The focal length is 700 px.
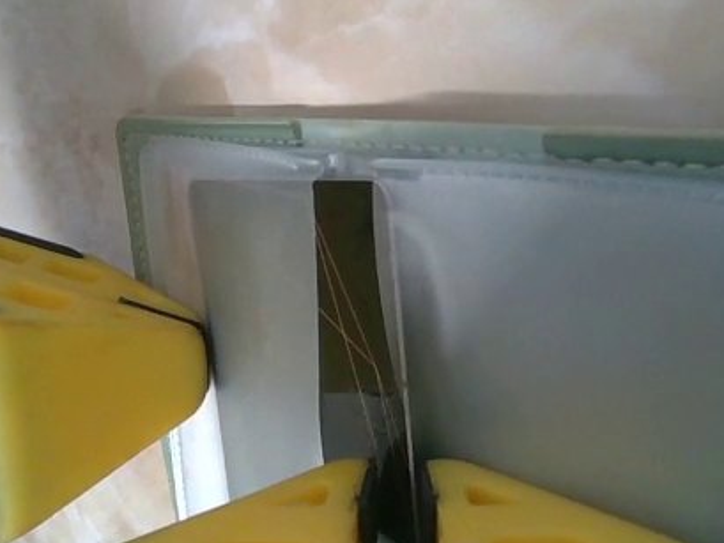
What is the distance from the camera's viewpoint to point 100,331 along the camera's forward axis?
0.369ft

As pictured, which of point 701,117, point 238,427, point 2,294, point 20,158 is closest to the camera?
point 701,117

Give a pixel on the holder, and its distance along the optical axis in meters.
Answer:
[678, 329], 0.068 meters

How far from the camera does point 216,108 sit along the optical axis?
0.122 metres

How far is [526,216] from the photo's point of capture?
7.7cm

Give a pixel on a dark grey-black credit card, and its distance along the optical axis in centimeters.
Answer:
[351, 294], 9.7 centimeters

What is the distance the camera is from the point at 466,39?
0.080m

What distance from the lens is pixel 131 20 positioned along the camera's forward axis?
13.5cm

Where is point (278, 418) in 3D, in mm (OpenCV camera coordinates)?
(-15, 26, 126)

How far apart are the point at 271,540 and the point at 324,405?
0.032 m

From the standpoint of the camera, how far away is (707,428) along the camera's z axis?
0.068 m

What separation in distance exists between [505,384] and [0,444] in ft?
0.236

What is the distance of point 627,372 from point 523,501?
0.018 meters

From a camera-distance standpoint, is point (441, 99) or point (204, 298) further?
point (204, 298)

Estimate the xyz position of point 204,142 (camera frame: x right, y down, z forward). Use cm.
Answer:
(-2.8, -2.3, 12.7)

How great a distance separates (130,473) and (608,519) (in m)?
0.161

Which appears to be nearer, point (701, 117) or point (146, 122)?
point (701, 117)

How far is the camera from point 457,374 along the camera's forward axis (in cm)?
9.1

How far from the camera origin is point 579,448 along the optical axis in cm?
8.0
